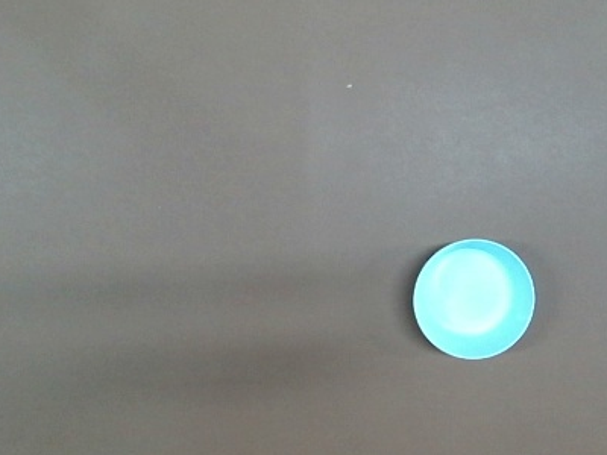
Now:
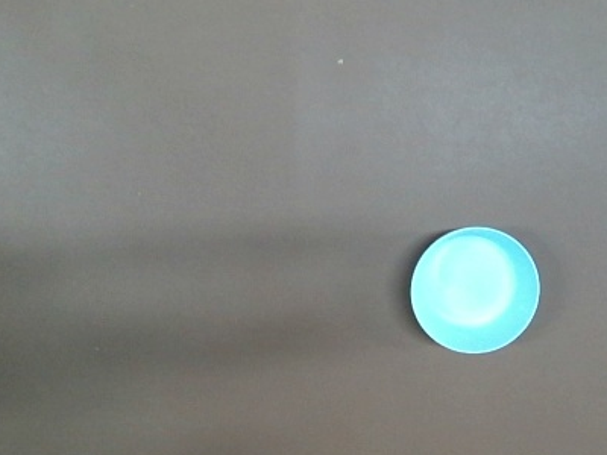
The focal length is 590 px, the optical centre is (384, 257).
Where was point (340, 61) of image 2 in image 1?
[349, 85]
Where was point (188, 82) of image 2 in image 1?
[208, 104]
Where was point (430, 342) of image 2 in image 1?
[431, 348]
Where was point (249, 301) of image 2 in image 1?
[260, 309]
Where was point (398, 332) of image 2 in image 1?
[401, 341]
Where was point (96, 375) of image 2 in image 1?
[113, 379]
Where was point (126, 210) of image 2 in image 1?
[146, 222]
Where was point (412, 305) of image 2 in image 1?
[414, 314]
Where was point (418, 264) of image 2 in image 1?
[419, 275]
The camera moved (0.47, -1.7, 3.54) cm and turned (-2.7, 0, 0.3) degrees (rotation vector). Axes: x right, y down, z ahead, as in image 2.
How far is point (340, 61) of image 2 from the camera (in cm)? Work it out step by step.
Match in image 1: (349, 85)
Lens distortion: small
With the camera's turn undone = (349, 85) rotated by (2.7, 0, -0.3) degrees = (347, 55)
Disparity in x = 347 - 340 = 7 px, too small to triangulate
Depth ≈ 55.5 cm
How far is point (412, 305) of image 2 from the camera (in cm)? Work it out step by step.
Match in image 1: (414, 314)
Lens distortion: small
With the camera's turn undone = (414, 314) rotated by (2.7, 0, -0.3) degrees = (414, 286)
Disparity in y = 286 - 305 = -19 px
Pixels from centre = 286 - 257 = 29 px
Depth = (focal length * move down - pixels from centre * move ahead) / disparity = (590 * (-1.7) - 29 * 3.54) / (-19) = (-1003 - 102.66) / (-19) = -1105.66 / (-19) = 58.2 cm
